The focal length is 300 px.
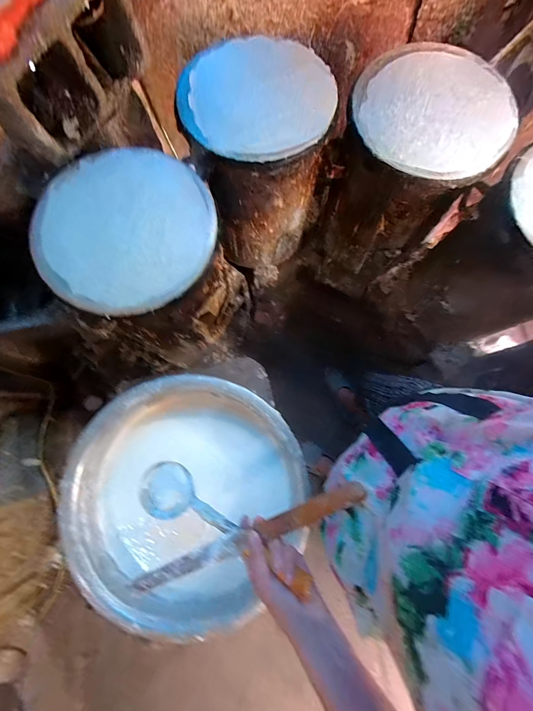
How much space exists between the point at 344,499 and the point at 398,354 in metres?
1.072

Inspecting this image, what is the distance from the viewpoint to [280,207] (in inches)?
33.98

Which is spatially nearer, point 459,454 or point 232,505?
point 459,454

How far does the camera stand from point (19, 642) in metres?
1.179

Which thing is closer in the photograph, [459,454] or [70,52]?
[459,454]

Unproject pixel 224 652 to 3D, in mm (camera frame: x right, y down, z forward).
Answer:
(-169, 1203, 1212)

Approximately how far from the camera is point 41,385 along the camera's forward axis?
3.776 ft

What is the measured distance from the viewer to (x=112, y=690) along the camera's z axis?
1.187 metres

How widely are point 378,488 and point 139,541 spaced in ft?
1.883

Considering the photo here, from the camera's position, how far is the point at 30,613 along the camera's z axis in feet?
3.779

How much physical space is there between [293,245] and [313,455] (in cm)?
85.6

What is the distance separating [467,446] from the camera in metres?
0.297

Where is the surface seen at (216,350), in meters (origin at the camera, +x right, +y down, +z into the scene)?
(-0.236, -0.024, 1.416)

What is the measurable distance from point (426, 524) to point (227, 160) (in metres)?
0.781

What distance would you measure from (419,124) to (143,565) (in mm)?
1183

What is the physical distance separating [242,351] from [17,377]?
0.849 meters

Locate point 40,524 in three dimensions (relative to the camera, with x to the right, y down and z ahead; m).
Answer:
(-0.924, 0.690, 1.223)

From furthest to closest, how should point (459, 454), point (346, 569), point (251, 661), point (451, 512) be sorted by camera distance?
point (251, 661) → point (346, 569) → point (459, 454) → point (451, 512)

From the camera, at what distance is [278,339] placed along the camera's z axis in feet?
4.774

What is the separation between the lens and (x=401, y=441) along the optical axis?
15.60 inches

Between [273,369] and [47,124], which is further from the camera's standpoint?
[273,369]

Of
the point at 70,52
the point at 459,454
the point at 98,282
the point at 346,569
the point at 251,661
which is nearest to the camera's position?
the point at 459,454

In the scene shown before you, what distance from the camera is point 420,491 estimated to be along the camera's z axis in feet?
0.920
